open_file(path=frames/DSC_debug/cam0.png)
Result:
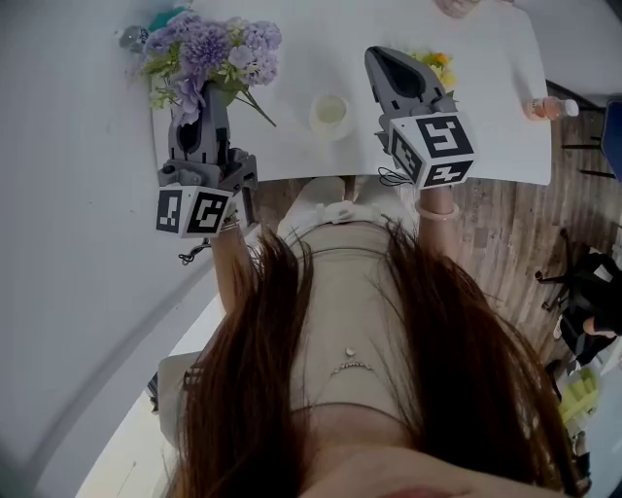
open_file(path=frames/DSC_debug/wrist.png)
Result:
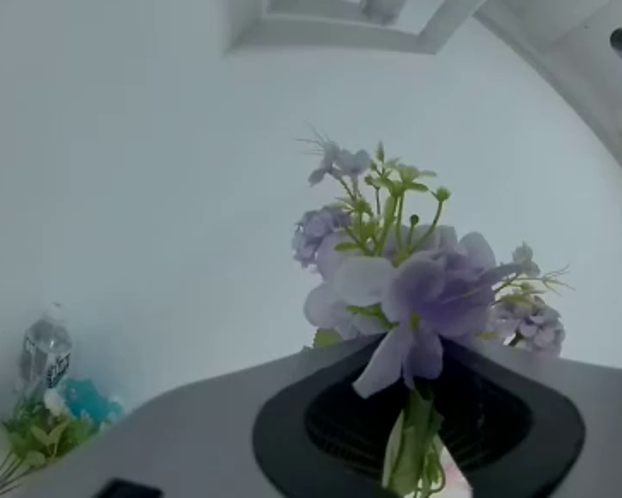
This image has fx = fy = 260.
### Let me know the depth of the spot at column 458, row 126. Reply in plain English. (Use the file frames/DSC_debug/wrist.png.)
About 65.9 cm from the camera.

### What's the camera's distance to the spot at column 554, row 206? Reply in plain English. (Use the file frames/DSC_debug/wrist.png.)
The camera is 70.8 cm from the spot at column 554, row 206.

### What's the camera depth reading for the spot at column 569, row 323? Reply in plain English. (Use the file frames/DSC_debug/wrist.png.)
About 66.0 cm.

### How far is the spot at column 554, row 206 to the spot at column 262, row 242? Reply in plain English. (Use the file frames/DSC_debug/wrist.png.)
It's about 105.2 cm.

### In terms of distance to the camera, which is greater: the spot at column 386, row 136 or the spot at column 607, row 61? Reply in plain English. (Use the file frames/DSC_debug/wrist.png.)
The spot at column 607, row 61 is further.

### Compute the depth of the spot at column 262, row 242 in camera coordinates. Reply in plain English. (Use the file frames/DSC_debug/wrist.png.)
About 54.2 cm.

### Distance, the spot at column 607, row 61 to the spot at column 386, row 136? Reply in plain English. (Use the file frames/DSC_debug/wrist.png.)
I get 245.2 cm.

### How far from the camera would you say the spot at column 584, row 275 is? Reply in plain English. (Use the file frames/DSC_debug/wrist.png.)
70.4 cm or so.

